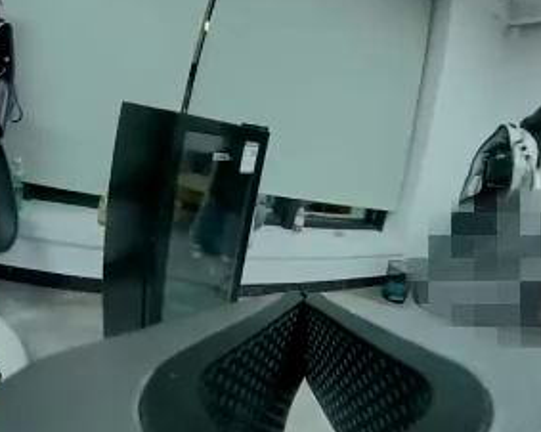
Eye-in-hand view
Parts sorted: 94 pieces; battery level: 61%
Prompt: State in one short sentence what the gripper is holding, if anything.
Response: The gripper does not appear to be holding anything.

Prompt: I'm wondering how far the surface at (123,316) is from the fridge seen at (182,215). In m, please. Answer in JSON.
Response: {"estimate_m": 0.49}

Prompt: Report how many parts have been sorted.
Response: 94 pieces

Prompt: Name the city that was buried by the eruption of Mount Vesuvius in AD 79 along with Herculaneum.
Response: Pompeii

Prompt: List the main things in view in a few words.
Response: Gripper fingers, tall dark cabinet, window blinds, glass, table

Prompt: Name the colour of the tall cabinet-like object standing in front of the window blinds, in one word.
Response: Black

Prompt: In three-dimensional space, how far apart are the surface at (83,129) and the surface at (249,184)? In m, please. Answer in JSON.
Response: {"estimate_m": 1.07}

